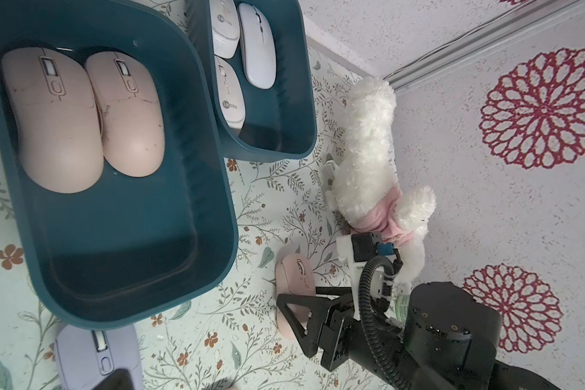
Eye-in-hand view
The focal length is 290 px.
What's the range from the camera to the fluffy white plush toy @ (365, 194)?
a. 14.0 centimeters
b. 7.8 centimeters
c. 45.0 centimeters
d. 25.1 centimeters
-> c
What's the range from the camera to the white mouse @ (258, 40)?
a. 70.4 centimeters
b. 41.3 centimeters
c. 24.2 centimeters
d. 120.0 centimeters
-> b
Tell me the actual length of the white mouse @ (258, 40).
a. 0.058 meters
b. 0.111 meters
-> b
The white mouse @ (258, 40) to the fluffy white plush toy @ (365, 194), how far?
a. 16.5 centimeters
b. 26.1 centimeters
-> b
